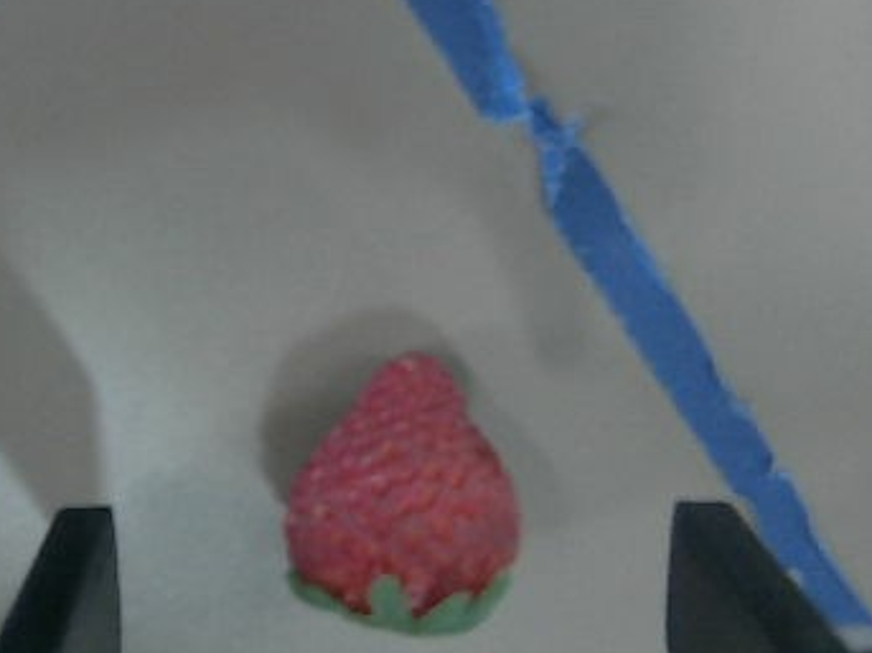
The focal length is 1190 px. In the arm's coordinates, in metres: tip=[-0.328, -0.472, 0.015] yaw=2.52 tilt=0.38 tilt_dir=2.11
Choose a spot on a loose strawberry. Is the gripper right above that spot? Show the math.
Loose strawberry: at (402, 489)
Spot straight below the gripper: (394, 553)
Offset right in the picture ≈ -0.001 m
Offset up in the picture ≈ 0.014 m
Picture right, in the arm's axes = (cos(yaw), sin(yaw)) = (cos(2.52), sin(2.52)) = (-0.813, 0.582)
Picture up, in the arm's axes = (-sin(yaw), cos(yaw)) = (-0.582, -0.813)
Move = offset right · picture right + offset up · picture up = -0.001 · (-0.813, 0.582) + 0.014 · (-0.582, -0.813) = (-0.007, -0.012) m
Goal = tip + move = (-0.328, -0.472) + (-0.007, -0.012) = (-0.335, -0.484) m
Distance to move = √((-0.007)² + (-0.012)²) = 0.014 m
Lined up (within 0.02 m)? 0.014 < 0.02, so yes
